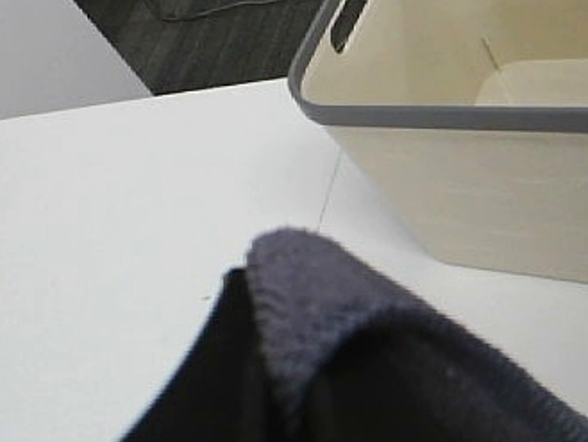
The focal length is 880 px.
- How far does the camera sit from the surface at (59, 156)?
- approx. 105.0 centimetres
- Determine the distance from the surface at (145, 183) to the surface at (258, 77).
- approx. 116.3 centimetres
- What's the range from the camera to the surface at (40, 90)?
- approx. 135.8 centimetres
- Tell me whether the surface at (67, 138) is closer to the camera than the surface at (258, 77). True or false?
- true
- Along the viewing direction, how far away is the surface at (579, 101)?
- approx. 73.8 centimetres
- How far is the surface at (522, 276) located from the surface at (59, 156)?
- approx. 60.2 centimetres
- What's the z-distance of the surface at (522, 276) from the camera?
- approx. 66.3 centimetres
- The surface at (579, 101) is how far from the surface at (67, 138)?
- approx. 61.1 centimetres
